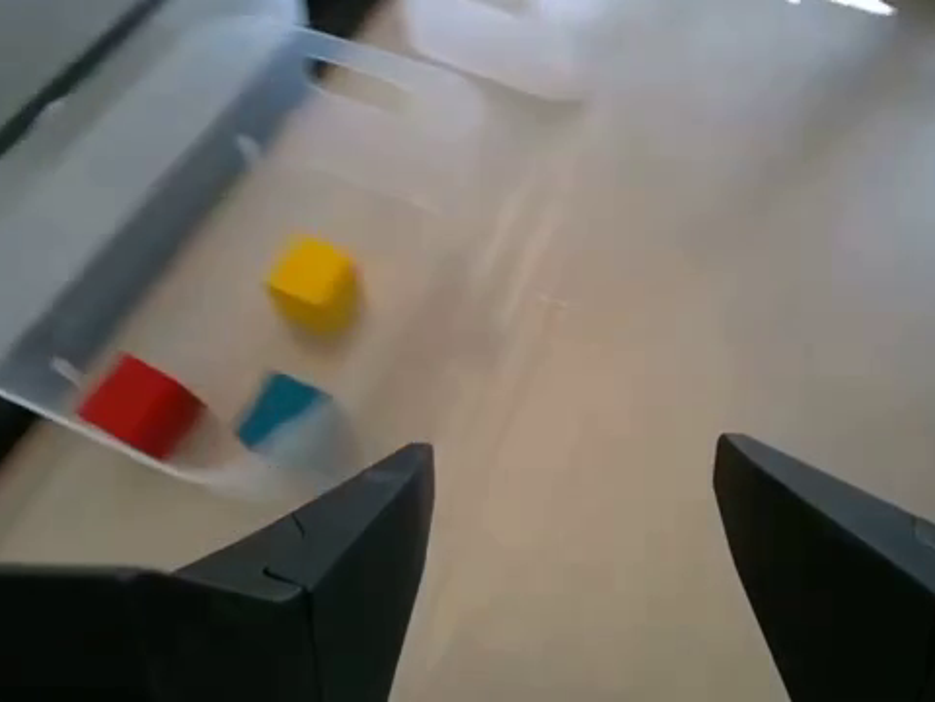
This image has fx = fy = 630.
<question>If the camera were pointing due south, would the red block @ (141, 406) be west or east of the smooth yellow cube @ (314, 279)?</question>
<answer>east</answer>
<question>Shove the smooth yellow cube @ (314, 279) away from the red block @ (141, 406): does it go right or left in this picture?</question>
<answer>right</answer>
